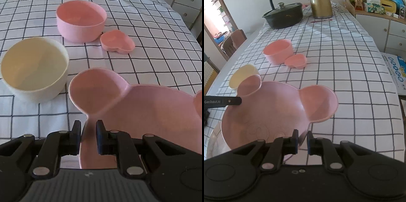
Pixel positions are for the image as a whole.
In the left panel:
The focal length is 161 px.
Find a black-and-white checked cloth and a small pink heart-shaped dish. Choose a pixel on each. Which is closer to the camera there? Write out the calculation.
Black-and-white checked cloth: at (133, 7), depth ≈ 46.3 cm
Small pink heart-shaped dish: at (118, 42), depth ≈ 33.9 cm
Depths: 33.9 < 46.3
Answer: small pink heart-shaped dish
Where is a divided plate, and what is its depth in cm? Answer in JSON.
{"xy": [160, 114], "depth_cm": 17.8}
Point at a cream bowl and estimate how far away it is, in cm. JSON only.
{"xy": [35, 69], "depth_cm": 29.0}
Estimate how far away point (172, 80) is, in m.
0.322
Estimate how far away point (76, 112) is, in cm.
25.9
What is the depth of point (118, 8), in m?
0.453
